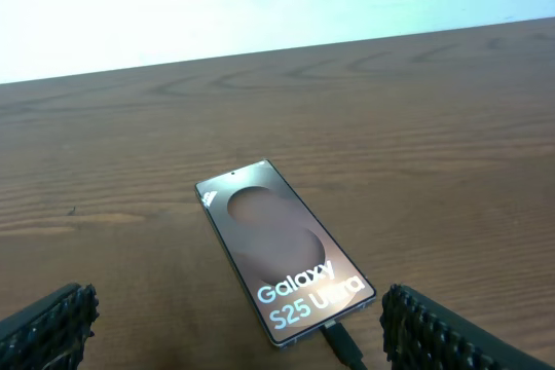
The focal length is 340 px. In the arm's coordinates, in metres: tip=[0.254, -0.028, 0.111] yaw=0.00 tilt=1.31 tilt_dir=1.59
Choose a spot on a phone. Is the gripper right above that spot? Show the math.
Phone: pixel (305, 286)
Where the gripper would land: below the picture
Error right in the picture: about 0.040 m
Error up in the picture: about 0.076 m
Picture right, in the arm's axes = (cos(yaw), sin(yaw)) = (cos(0.00), sin(0.00)) = (1.000, 0.000)
Picture up, in the arm's axes = (-sin(yaw), cos(yaw)) = (0.000, 1.000)
Move = error right * picture right + error up * picture up = 0.040 * (1.000, 0.000) + 0.076 * (0.000, 1.000) = (0.040, 0.076) m
Target = tip + move = (0.254, -0.028) + (0.040, 0.076) = (0.294, 0.048) m
Distance to move = sqrt(0.040^2 + 0.076^2) = 0.086 m
Lined up (within 0.02 m)? 0.086 >= 0.02, so no
